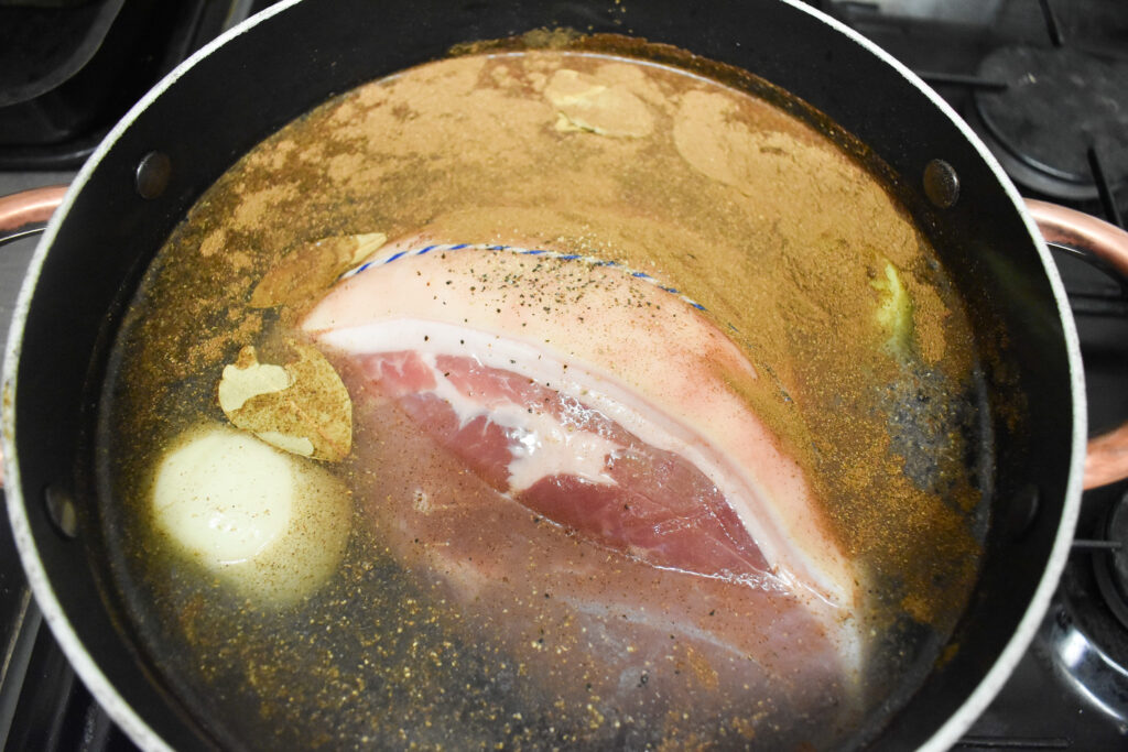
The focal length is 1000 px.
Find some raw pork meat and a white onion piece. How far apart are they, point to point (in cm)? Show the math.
Raw pork meat: pixel (588, 472), depth: about 30.7 cm
White onion piece: pixel (252, 512), depth: about 29.6 cm
Offset in the image plane: about 10.0 cm
Depth offset = 30.7 - 29.6 = 1.1 cm
Straight-line distance = sqrt(offset in the image plane^2 + depth offset^2) = sqrt(10.0^2 + 1.1^2) = 10.1 cm
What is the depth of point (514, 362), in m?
0.316
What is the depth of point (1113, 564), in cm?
33.0
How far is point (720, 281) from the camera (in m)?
0.331
